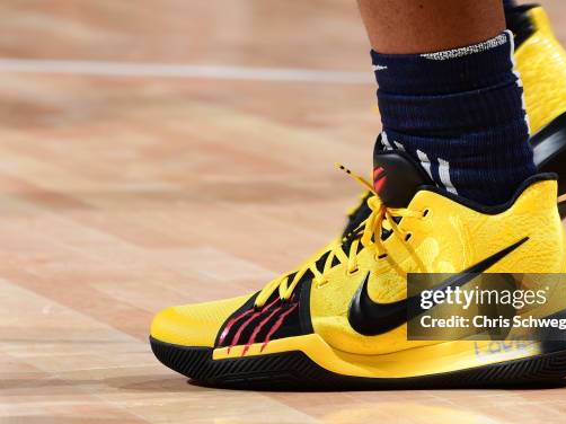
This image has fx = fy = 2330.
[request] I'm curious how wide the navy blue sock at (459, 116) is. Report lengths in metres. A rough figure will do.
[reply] ~0.1m.
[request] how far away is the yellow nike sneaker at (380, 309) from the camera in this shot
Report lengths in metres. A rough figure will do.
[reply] ~1.6m.
